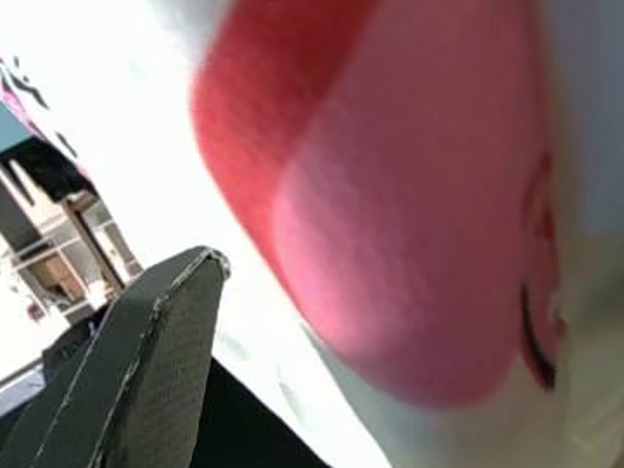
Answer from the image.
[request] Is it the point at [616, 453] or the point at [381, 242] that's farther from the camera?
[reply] point at [616, 453]
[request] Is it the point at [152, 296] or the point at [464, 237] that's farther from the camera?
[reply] point at [152, 296]
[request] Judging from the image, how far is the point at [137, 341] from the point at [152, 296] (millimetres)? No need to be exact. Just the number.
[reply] 8
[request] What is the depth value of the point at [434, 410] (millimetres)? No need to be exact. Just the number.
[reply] 76
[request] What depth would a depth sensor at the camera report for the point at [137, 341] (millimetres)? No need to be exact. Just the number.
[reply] 80
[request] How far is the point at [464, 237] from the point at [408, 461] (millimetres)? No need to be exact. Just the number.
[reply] 38
